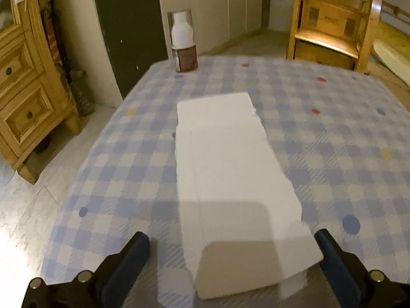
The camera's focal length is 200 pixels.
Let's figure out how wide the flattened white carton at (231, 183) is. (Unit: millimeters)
80 millimeters
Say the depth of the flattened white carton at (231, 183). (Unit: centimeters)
14.1 centimeters
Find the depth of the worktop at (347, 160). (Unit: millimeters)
154 millimeters
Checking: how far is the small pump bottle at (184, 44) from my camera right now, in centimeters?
22.1 centimeters
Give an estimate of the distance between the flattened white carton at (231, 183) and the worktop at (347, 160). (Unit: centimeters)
10.2 centimeters
